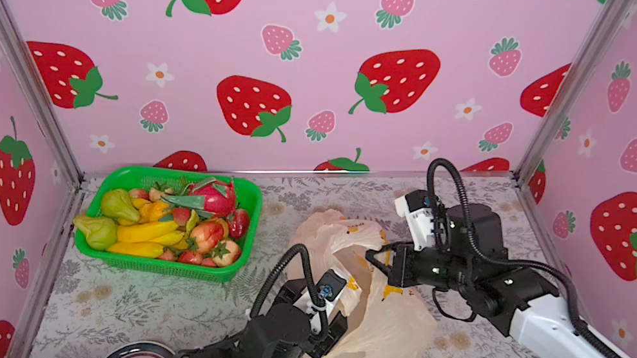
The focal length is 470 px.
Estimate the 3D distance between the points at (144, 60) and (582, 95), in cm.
97.5
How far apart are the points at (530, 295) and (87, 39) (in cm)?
93.1
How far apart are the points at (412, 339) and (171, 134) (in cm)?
74.9
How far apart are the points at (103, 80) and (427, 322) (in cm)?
85.8
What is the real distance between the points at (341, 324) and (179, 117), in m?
0.704
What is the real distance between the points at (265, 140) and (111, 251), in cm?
45.9
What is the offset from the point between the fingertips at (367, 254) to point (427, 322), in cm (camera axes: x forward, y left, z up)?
2.9, -11.3, -12.2
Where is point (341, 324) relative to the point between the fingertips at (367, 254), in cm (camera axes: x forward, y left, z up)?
-12.9, 6.2, -9.0
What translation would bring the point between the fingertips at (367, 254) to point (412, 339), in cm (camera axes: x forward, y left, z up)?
1.7, -8.3, -15.0
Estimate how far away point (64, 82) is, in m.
1.065
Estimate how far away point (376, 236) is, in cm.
76.4
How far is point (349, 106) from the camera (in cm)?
112.6
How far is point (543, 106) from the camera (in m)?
1.116
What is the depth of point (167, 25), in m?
0.962
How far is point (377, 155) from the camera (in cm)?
123.9
